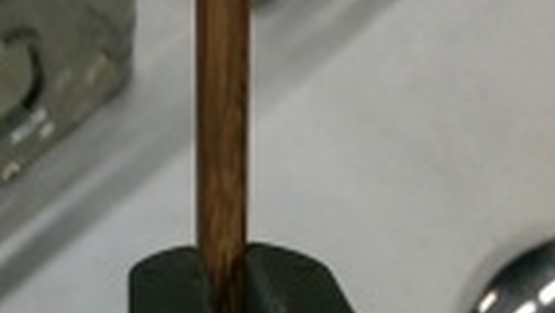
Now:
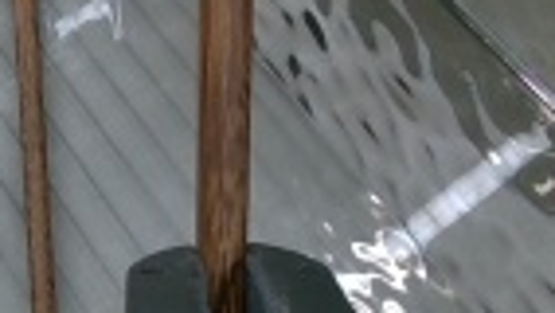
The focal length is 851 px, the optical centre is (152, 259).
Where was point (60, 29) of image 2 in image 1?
out of view
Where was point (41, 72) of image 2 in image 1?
out of view
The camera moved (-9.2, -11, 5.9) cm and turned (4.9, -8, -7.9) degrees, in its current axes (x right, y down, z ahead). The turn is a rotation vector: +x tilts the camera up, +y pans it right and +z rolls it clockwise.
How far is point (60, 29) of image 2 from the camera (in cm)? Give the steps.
In image 1: out of view, so can't triangulate
Estimated depth ~ 24.7 cm
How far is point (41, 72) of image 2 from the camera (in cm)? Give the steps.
In image 1: out of view, so can't triangulate
Estimated depth ~ 23.7 cm
